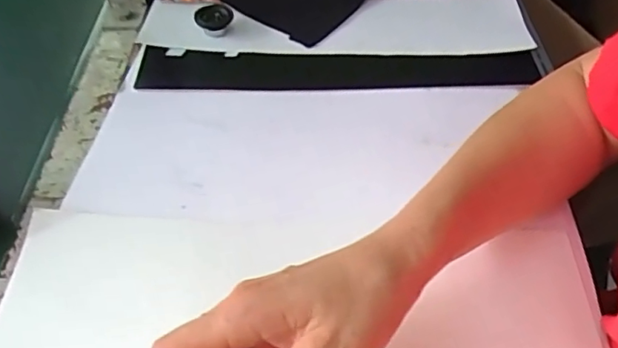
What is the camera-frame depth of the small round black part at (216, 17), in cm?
53.3
